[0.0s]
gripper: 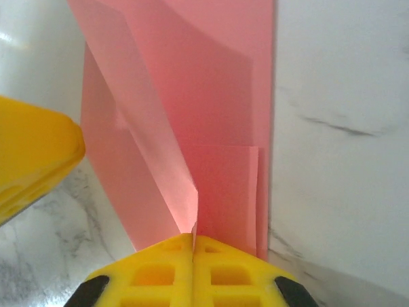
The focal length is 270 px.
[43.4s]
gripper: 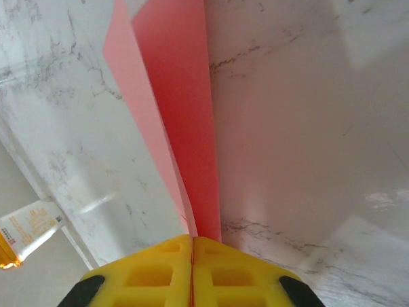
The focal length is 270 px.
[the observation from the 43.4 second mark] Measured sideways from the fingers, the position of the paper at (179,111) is 7 millimeters to the left.
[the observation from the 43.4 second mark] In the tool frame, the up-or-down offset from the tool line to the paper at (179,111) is 36 millimeters up.
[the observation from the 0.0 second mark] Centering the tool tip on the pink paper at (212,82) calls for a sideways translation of 6 millimeters to the right.
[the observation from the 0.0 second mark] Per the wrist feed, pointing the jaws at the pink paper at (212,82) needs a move up.
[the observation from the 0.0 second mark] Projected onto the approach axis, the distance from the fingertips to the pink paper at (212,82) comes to 24 millimeters.
